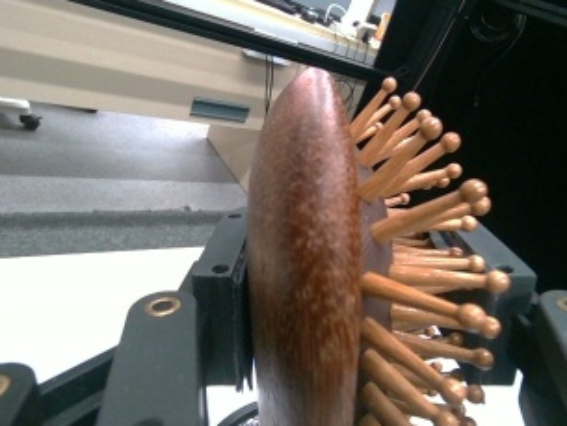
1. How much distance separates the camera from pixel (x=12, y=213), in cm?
About 120.7cm.
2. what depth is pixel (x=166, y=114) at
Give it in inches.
I'd say 53.1in.
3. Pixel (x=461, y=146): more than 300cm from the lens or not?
nope
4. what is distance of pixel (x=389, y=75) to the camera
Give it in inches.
I'd estimate 48.7in.
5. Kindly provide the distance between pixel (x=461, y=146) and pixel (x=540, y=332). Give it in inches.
About 55.2in.
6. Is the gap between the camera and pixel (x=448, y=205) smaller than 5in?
yep
